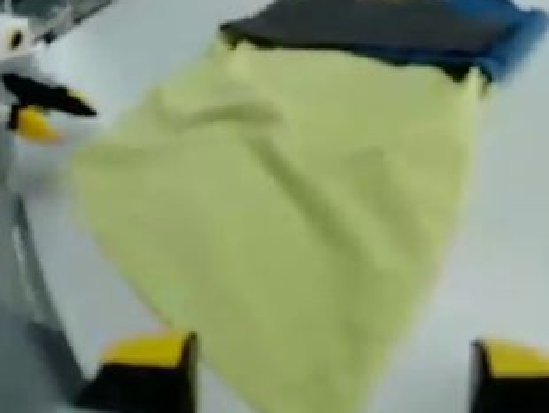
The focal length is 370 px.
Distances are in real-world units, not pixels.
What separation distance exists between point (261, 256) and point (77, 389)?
14.0 cm

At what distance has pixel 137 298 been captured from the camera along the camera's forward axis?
205 mm

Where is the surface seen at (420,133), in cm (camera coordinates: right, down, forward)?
(8.5, -4.2, 20.2)

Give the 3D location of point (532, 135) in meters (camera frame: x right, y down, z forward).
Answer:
(0.152, -0.039, 0.178)

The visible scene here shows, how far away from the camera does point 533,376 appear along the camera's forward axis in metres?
0.072

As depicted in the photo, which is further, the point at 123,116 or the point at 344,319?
the point at 123,116

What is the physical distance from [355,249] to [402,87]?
136 millimetres

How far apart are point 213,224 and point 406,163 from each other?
117mm

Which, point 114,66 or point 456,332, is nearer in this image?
point 456,332

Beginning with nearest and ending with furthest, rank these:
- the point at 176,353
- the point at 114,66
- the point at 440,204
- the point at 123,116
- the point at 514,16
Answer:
the point at 176,353, the point at 440,204, the point at 514,16, the point at 123,116, the point at 114,66

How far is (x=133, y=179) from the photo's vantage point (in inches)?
11.35

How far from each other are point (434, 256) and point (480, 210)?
36 mm

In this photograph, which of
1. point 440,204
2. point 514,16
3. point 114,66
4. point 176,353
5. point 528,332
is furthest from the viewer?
point 114,66

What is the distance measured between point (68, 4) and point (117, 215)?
19.223 feet

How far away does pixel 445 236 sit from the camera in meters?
0.162

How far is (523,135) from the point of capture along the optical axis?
18.1 centimetres

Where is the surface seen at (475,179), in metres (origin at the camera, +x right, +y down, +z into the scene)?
(0.107, -0.012, 0.177)

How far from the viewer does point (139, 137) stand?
0.332 meters

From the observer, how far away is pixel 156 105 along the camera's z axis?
0.364 m

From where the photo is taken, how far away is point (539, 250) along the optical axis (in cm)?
13.7

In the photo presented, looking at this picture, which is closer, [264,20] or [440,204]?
[440,204]

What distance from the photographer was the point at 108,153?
33.6 cm

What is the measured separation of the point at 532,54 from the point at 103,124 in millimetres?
443
